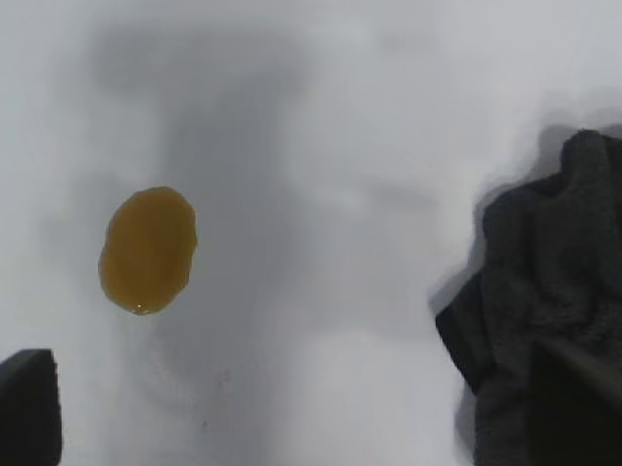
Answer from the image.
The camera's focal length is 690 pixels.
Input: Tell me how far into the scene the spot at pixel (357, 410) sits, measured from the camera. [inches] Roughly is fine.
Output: 10 in
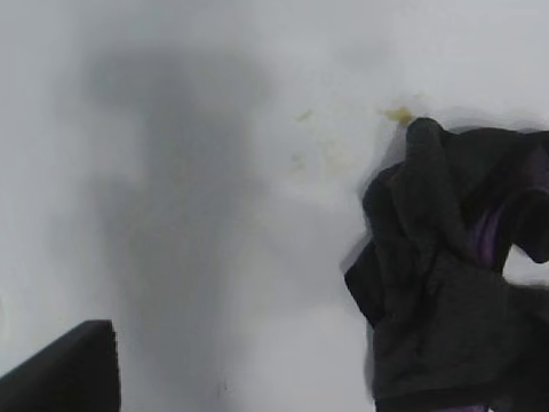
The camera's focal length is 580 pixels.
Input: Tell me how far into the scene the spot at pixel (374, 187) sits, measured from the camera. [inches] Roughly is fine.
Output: 10 in
